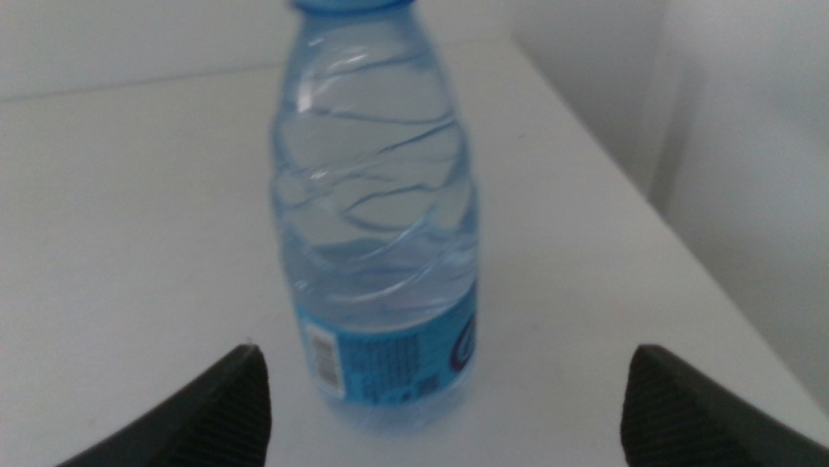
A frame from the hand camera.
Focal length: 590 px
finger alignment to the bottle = 1.5 cm left, 0.9 cm up
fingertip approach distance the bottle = 4.6 cm
